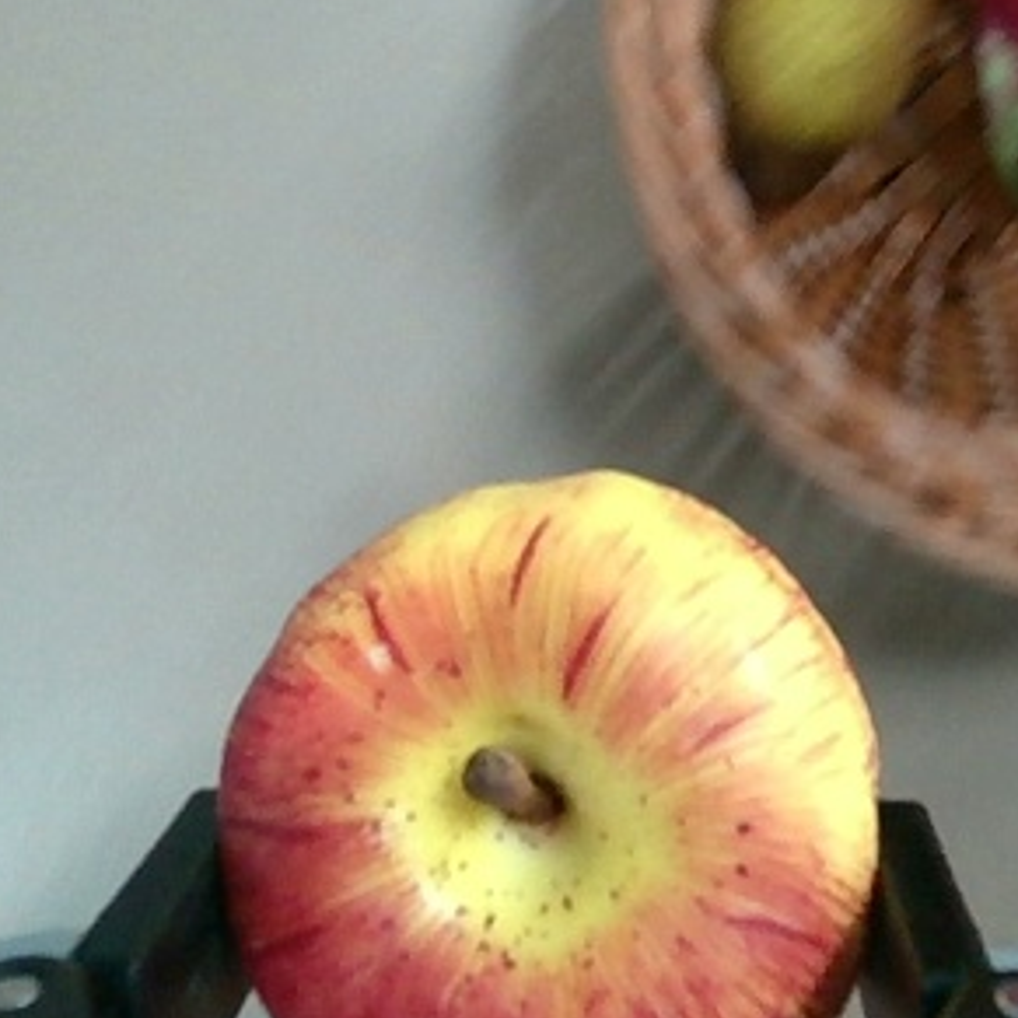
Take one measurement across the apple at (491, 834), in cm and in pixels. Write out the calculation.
Actual span ≈ 6.4 cm
Endpoints: (226, 855), (875, 805)
Span in pixels = sqrt((875 - 226)^2 + (855 - 805)^2) = 651 px
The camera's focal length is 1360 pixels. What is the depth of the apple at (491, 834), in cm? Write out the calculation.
Depth = focal length * actual span / span in pixels = 1360 * 6.4 / 651 = 13.4 cm
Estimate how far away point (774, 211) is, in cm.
33.3
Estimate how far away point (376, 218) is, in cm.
33.6
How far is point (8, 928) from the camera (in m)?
0.309
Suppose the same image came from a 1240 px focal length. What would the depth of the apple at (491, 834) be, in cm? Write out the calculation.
Depth = focal length * actual span / span in pixels = 1240 * 6.4 / 651 = 12.2 cm
